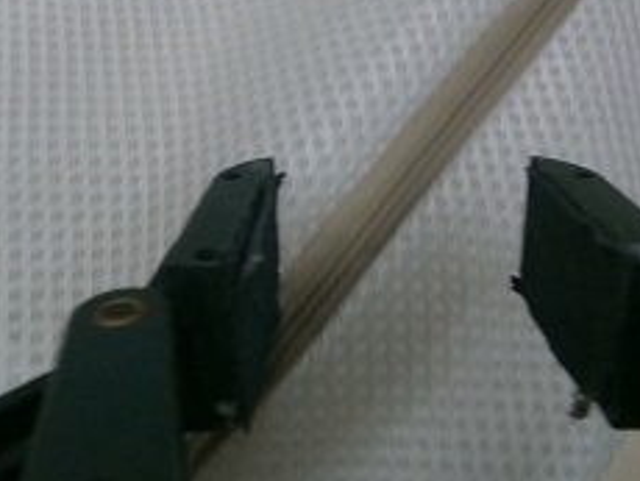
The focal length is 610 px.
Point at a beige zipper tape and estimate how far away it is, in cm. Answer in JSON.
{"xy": [321, 276], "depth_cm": 11.4}
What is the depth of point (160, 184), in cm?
12.2
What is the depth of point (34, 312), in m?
0.109
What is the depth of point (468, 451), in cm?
10.4
